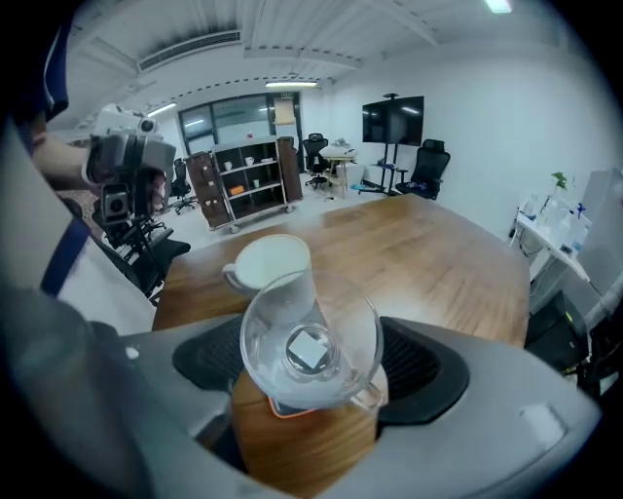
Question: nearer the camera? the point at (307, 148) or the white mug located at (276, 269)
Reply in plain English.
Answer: I'd say the white mug located at (276, 269).

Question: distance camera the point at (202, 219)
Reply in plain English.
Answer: About 2.13m from the camera.

